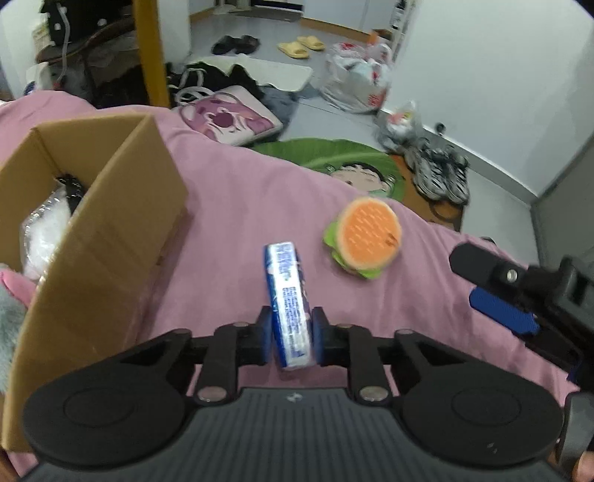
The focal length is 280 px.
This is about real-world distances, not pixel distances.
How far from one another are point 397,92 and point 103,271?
1131 millimetres

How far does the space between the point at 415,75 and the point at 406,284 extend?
3.246ft

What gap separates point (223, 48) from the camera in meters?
1.229

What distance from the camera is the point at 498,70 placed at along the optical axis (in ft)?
2.036

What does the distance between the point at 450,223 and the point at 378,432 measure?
0.943 metres

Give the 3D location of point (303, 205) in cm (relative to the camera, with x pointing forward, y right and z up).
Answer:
(22.4, 0.9, 3.4)

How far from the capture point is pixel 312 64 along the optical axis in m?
1.256

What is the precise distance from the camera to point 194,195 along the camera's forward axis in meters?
0.213

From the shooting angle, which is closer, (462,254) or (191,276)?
(462,254)

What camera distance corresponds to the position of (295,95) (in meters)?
1.064

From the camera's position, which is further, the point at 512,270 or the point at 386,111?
the point at 386,111

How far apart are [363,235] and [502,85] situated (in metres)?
1.046

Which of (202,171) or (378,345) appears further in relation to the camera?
(202,171)

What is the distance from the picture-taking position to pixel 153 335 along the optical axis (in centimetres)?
16.2

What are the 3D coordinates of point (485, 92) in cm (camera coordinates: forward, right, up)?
(72.1, 72.7, 58.1)

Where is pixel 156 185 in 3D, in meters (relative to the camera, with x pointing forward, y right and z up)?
(0.149, -0.082, 0.037)

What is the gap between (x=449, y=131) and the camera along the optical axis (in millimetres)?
940

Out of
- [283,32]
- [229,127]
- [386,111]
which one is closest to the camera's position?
[229,127]

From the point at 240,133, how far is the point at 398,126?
1.831 feet

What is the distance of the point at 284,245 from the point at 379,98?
1071mm

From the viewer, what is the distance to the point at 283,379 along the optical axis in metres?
0.159

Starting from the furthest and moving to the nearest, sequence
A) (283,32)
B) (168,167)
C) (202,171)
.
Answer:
1. (283,32)
2. (202,171)
3. (168,167)

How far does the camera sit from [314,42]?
1361mm
